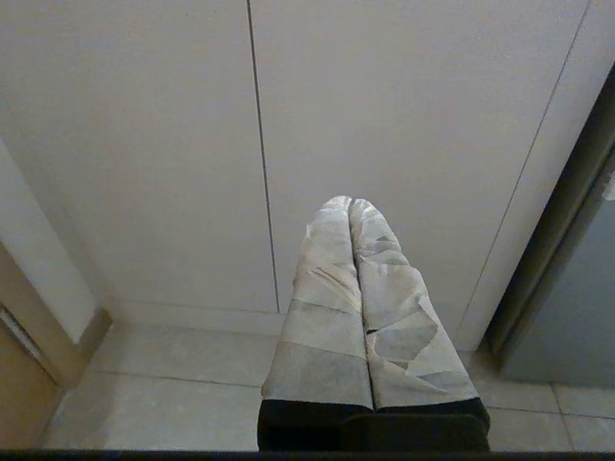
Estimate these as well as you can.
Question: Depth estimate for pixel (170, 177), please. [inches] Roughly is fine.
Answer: 32 inches.

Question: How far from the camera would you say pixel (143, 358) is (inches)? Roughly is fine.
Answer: 43 inches.

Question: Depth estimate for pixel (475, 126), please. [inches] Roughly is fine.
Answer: 26 inches.

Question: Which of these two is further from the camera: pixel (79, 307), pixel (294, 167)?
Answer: Pixel (79, 307).

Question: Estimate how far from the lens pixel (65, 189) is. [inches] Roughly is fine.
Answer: 33 inches.

